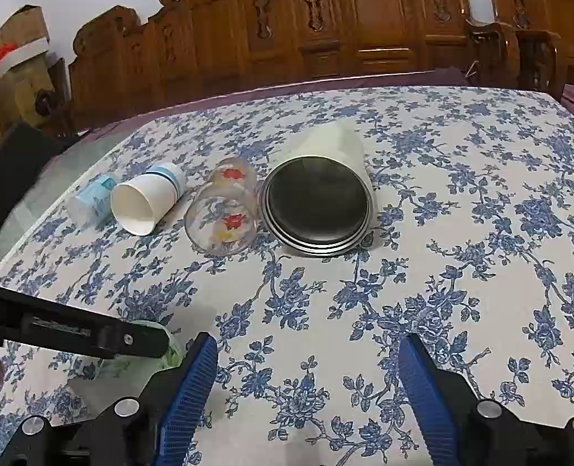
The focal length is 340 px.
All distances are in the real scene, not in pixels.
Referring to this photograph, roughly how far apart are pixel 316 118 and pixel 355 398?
482 millimetres

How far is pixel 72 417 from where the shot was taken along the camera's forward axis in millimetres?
207

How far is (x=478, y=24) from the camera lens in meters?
0.788

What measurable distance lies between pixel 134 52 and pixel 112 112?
0.373 meters

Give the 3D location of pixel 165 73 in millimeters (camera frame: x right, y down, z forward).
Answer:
(-597, -779, 1479)

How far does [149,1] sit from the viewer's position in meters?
1.344

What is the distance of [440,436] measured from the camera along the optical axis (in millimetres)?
74

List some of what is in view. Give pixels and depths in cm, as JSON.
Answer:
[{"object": "cup", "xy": [128, 367], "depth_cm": 23.9}]

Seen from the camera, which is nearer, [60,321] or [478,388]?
[60,321]

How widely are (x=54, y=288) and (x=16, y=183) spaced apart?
298mm

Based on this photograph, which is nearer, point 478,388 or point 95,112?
point 478,388

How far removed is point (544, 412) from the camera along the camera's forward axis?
0.139 m

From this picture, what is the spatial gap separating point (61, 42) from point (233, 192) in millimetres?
2253

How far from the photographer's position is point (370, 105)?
57.7cm

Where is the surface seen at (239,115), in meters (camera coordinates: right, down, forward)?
(-0.099, -0.243, 0.677)

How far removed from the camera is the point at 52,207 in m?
0.572

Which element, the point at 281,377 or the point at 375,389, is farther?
the point at 281,377

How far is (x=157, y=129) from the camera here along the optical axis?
30.23 inches
